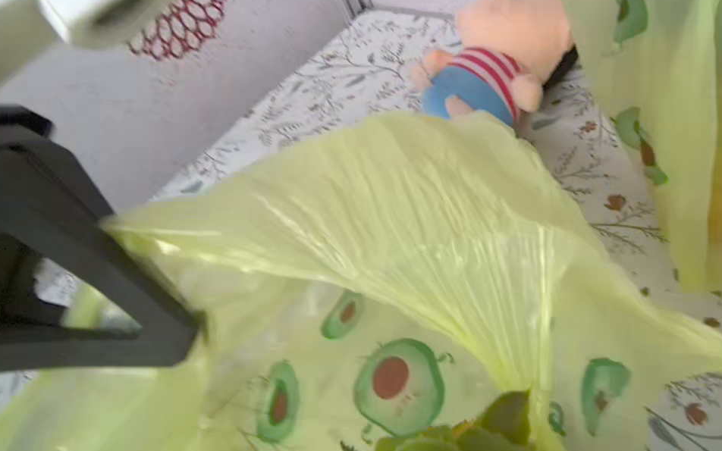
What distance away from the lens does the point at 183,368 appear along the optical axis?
0.642 feet

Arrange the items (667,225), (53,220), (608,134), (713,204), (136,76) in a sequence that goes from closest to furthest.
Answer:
(53,220) → (713,204) → (667,225) → (608,134) → (136,76)

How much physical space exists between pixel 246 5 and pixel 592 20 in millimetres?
578

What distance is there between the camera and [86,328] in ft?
0.59

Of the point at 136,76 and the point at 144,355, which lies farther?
the point at 136,76

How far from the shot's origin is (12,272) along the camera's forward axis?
0.576 feet

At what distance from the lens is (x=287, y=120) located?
659 mm

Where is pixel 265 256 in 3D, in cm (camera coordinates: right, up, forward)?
(-3.0, -0.9, 17.4)

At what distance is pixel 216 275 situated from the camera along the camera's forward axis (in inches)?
7.47

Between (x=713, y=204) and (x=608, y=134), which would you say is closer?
(x=713, y=204)

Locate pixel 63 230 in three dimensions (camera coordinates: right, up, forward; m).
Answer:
(-0.087, -0.001, 0.168)

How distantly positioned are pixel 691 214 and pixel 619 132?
0.237ft

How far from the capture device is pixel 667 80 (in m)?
0.23

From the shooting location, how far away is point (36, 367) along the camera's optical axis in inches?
6.90

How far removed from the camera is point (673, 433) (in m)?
0.26

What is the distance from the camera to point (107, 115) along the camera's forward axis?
0.68 meters

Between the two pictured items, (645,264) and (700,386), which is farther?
(645,264)

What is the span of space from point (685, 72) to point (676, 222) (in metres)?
0.09

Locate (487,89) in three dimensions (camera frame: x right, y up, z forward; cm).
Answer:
(10.8, 10.6, 41.1)

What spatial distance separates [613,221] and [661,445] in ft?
0.50

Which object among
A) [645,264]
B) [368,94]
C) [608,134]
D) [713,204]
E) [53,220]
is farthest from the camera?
[368,94]

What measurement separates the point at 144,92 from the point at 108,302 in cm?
57.9

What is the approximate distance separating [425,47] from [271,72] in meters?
0.26
